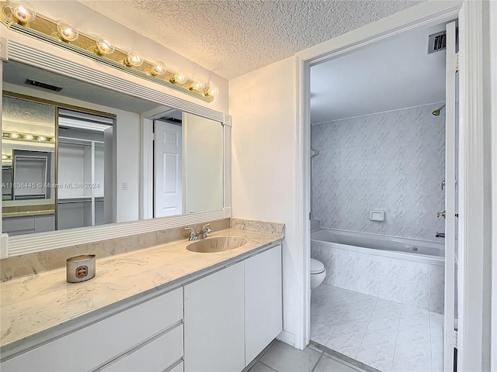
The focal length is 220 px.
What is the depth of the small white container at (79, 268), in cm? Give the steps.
Opposite edges: (66, 268), (95, 268)
Physical size ~ 13.1 cm
Size in pixels = 95 - 66 = 29 px
Distance from the camera = focal length * physical size / size in pixels = 220 * 13.1 / 29 = 99.4 cm
